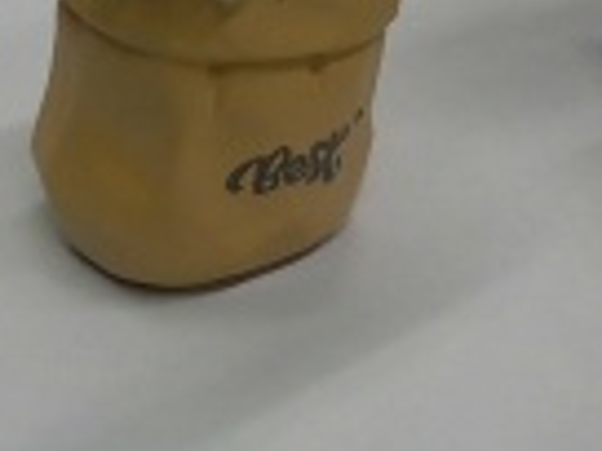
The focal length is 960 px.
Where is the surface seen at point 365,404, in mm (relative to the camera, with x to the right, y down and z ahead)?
(13, 38, 206)

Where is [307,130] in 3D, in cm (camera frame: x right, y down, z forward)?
(0.1, -2.1, 21.4)

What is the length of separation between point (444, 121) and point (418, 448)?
0.479ft

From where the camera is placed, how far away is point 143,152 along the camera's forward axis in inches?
8.11

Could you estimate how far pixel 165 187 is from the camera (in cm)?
20.9

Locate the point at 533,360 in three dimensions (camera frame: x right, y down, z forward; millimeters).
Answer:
(53, 31, 224)

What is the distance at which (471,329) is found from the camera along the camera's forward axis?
0.760 ft

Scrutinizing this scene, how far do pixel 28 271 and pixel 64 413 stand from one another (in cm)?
4.8

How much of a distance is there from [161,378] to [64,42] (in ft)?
0.253

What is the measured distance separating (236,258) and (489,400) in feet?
0.211

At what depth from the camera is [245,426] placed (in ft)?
0.645

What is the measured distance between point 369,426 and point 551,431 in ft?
0.127

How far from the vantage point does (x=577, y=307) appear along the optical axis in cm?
24.3

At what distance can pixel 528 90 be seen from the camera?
0.347 meters

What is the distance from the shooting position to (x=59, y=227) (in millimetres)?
229

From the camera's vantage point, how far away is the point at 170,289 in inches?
9.01

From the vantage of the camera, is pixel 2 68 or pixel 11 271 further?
pixel 2 68

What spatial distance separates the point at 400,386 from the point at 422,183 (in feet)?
0.286

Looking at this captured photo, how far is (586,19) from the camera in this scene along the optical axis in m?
0.411
